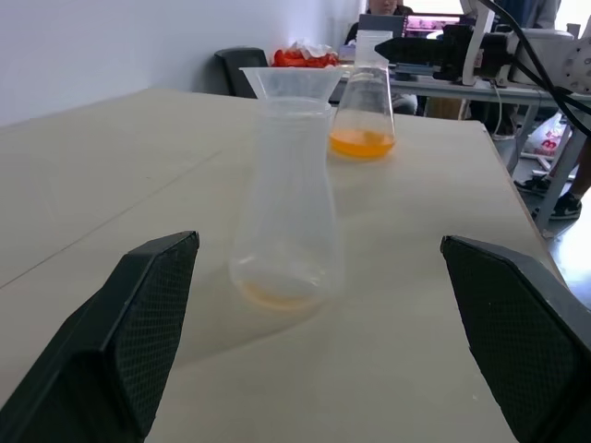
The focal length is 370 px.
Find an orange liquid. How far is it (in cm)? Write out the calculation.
Pixel: (355, 143)
Edge pixels: (361, 158), (363, 130)
Size in pixels = sqrt((363 - 361)**2 + (158 - 130)**2) = 28 px
Actual size ~ 3.7 cm
Distance = focal length * actual size / size in pixels = 370 * 3.7 / 28 = 48.9 cm
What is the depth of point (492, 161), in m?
0.536
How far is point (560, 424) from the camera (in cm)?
6.1
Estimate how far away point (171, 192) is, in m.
0.404
